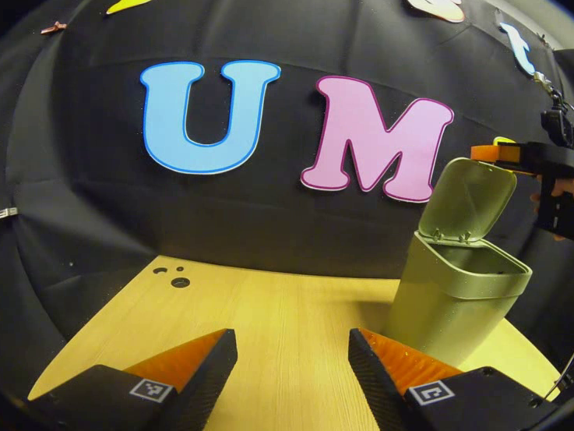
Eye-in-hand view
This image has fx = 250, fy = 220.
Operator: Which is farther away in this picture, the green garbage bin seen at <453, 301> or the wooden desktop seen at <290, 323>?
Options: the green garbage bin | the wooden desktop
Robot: the wooden desktop
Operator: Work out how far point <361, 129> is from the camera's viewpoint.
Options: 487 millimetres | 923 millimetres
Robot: 487 millimetres
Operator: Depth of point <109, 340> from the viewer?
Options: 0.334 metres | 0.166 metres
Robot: 0.334 metres
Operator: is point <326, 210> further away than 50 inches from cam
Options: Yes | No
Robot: No
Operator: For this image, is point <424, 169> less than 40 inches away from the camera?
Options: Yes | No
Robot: Yes
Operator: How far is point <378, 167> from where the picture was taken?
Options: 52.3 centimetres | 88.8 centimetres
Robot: 52.3 centimetres
